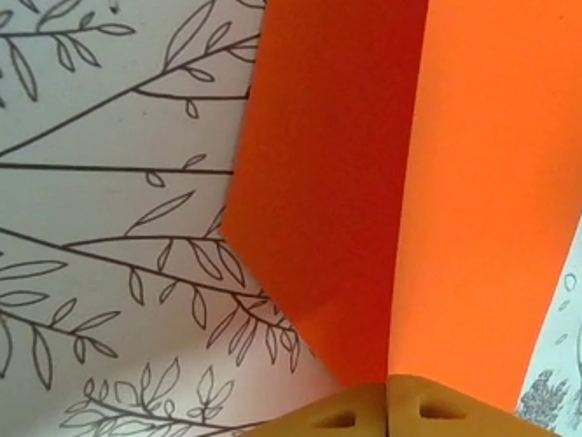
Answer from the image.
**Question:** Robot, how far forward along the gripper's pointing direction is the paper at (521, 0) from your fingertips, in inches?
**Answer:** Still 1.6 inches.

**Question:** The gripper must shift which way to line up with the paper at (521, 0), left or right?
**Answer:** Right, no doubt.

